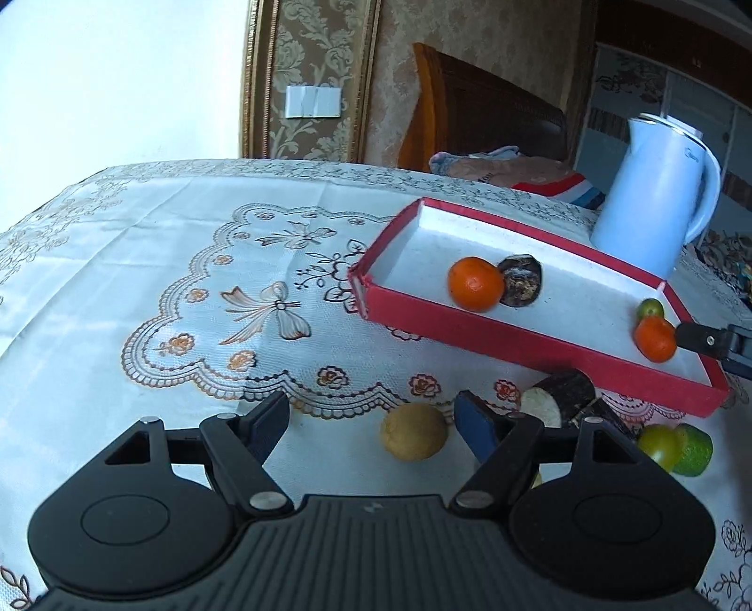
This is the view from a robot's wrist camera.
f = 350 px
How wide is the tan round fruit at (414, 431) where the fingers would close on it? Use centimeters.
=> 3.1 cm.
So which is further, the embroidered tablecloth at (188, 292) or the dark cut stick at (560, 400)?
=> The embroidered tablecloth.
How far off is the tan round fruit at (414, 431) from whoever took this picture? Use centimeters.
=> 14.9 cm.
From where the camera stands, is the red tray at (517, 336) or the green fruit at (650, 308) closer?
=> The red tray.
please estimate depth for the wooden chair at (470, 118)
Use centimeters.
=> 122.8 cm.
